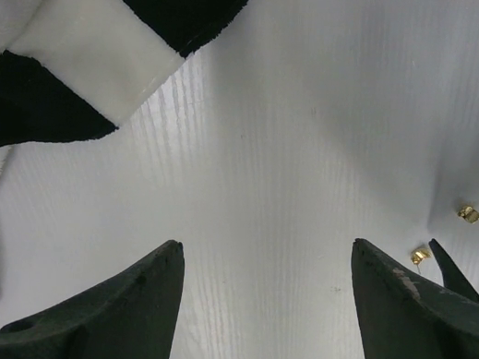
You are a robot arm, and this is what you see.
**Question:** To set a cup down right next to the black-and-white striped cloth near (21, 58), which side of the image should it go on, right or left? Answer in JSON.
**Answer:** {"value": "left"}

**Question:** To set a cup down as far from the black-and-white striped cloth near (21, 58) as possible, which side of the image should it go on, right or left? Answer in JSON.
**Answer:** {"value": "right"}

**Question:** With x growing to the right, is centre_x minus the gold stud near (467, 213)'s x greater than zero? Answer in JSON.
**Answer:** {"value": "no"}

